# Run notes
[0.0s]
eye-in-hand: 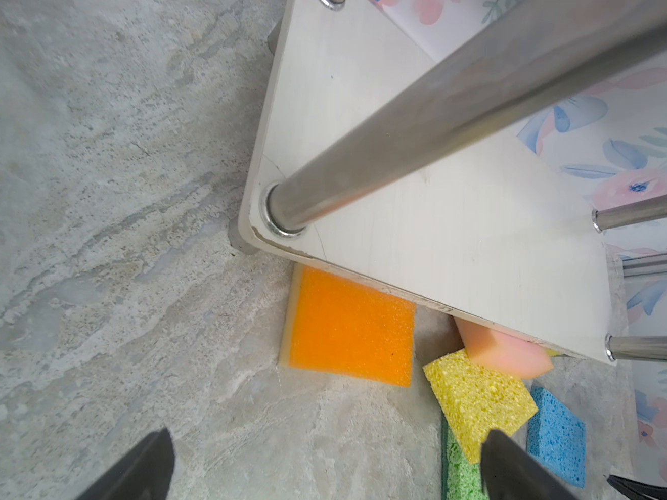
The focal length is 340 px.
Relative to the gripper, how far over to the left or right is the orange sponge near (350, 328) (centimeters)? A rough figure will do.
right: 2
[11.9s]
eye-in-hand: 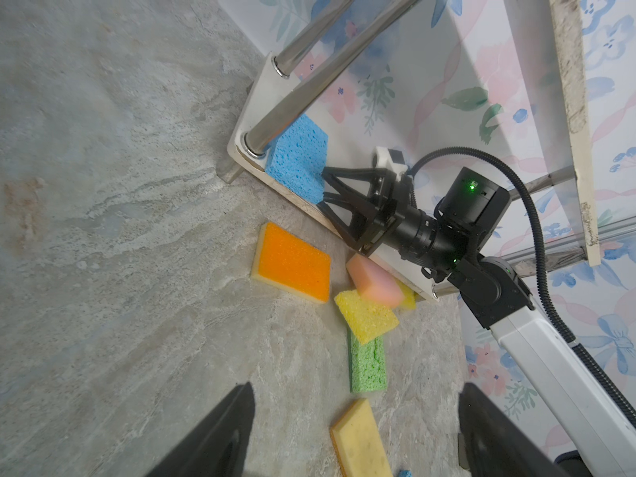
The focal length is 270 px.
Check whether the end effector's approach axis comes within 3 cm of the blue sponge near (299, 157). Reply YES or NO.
NO.
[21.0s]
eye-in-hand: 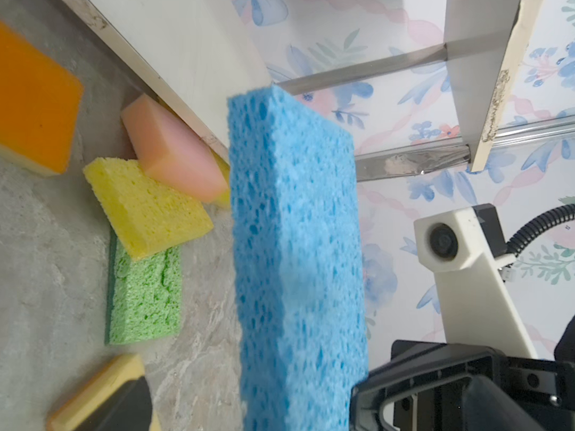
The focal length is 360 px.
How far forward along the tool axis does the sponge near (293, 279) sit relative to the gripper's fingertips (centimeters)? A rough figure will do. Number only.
3
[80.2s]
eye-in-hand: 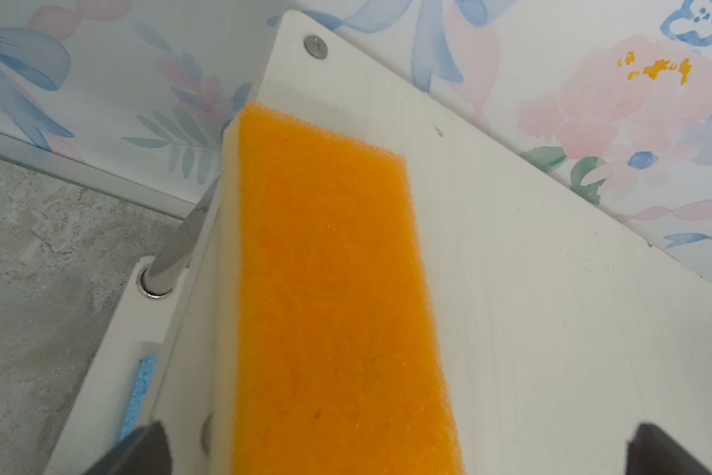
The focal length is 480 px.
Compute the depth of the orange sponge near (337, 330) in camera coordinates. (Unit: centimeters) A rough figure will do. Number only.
14
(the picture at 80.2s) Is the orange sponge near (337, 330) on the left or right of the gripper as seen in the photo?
left
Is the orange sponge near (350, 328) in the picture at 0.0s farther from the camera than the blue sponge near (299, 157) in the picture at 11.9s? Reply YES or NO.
NO.
